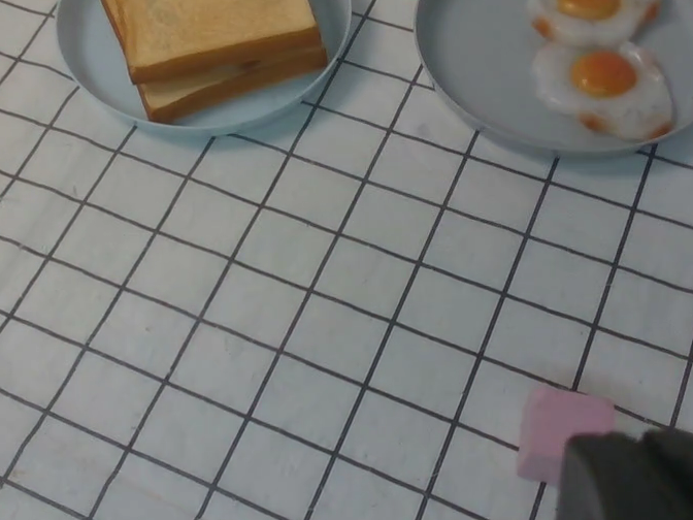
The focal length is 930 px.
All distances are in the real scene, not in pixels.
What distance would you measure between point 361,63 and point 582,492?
51.5cm

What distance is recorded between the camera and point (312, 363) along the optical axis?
0.490 m

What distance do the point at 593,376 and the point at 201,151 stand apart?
255 mm

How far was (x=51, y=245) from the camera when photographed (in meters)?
0.523

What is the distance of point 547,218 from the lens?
53.7cm

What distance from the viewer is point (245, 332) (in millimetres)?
498

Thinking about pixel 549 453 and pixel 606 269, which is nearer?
pixel 549 453

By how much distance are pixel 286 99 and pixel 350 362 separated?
177mm

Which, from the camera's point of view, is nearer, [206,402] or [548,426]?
[548,426]

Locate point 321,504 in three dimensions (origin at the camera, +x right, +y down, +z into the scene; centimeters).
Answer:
(-1.2, 11.9, 45.3)

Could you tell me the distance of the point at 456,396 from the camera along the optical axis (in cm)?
48.3

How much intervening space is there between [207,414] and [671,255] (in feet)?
0.867

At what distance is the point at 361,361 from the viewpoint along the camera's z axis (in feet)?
1.611

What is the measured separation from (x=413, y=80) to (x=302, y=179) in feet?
0.324

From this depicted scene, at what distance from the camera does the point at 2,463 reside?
0.458 meters

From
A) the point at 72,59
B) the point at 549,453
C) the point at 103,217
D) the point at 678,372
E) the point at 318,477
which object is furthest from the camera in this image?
the point at 72,59

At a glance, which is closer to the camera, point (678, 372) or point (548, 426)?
point (548, 426)

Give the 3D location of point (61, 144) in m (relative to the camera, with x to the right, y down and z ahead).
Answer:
(-0.174, -0.070, 0.559)

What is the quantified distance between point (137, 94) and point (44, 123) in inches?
2.36

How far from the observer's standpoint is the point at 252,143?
560 mm

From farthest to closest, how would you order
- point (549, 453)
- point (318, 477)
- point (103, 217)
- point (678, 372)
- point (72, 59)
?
point (72, 59) > point (103, 217) > point (678, 372) > point (318, 477) > point (549, 453)

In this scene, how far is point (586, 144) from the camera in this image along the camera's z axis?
1.818 ft

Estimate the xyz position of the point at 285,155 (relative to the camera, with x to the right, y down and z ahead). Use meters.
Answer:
(-0.037, -0.062, 0.556)
